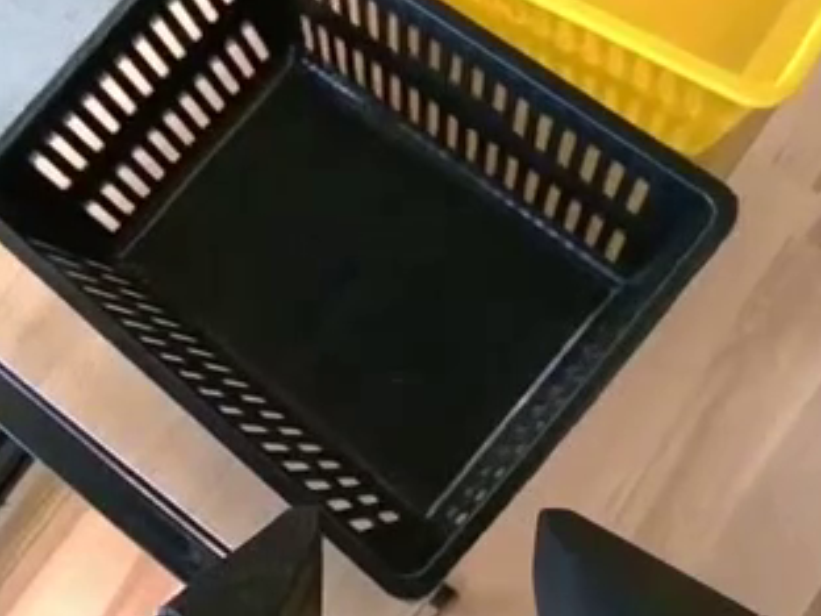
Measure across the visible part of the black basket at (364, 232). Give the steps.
Actual size ≈ 11.3 cm
Edge pixels: (181, 405), (492, 37)
Apparent size = sqrt((492 - 181)^2 + (405 - 37)^2) = 482 px
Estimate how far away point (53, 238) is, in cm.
24.0
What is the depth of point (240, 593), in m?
0.08
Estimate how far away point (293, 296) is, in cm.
24.7
